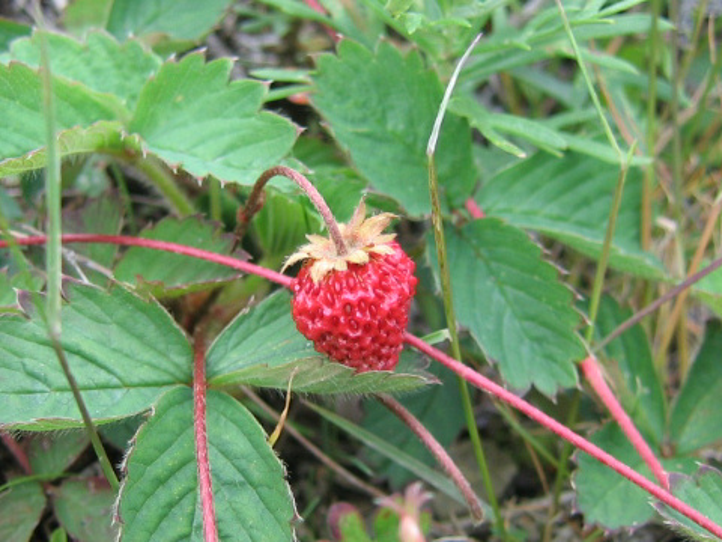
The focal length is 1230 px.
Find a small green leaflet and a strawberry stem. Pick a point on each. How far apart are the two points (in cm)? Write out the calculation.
Small green leaflet: pixel (288, 357), depth ≈ 14.2 cm
Strawberry stem: pixel (623, 419), depth ≈ 15.4 cm
Gap in the image plane ≈ 4.2 cm
Depth gap = 15.4 - 14.2 = 1.2 cm
Total distance = √(gap in the image plane² + depth gap²) = √(4.2² + 1.2²) = 4.4 cm
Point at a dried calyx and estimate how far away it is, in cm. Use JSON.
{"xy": [352, 244], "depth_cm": 13.7}
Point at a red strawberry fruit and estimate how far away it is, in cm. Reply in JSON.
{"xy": [355, 294], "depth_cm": 13.2}
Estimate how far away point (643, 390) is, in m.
0.16
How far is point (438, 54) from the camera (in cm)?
16.7
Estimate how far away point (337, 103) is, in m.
0.16
